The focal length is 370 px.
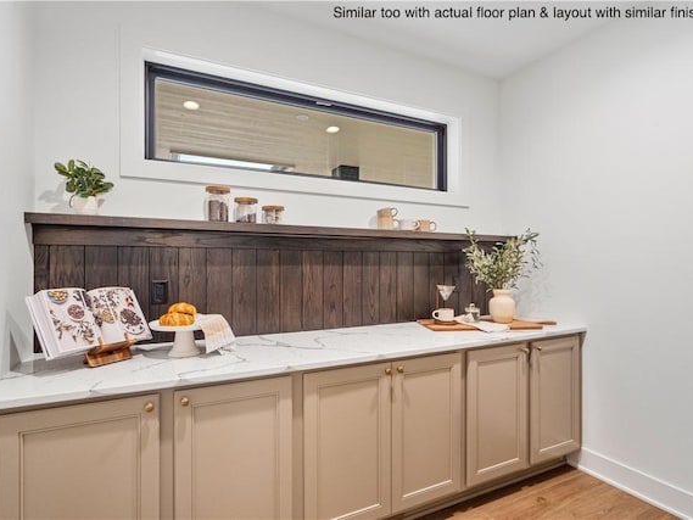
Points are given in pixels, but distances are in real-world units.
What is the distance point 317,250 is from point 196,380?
1.03m

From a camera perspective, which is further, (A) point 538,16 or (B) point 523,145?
(B) point 523,145

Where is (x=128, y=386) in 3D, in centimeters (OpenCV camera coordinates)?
(-68, 40, 114)

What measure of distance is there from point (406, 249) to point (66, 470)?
187cm

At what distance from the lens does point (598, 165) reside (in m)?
2.18

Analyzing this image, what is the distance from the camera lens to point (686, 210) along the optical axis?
1.81 meters

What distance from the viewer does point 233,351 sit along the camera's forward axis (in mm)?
1583

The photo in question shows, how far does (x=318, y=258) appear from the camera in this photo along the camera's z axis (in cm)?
209

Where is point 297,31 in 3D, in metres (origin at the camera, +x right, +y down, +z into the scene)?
(-0.27, -1.28, 2.07)

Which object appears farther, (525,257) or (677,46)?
(525,257)

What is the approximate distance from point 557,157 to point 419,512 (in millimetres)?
2192

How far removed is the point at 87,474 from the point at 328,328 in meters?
1.23

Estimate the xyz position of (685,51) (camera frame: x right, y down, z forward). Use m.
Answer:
(1.62, -1.00, 1.83)

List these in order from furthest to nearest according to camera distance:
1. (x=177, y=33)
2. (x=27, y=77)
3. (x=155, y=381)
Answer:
(x=177, y=33) → (x=27, y=77) → (x=155, y=381)

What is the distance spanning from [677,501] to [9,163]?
10.4 feet

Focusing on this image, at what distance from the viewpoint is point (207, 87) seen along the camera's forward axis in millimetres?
1979

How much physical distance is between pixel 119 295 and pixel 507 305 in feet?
6.77

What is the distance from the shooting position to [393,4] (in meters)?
2.00

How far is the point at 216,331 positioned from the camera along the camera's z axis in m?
1.50

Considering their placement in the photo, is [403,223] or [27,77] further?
[403,223]

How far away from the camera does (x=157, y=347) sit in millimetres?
1622

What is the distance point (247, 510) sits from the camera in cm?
134

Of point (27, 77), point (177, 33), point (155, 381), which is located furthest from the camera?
point (177, 33)
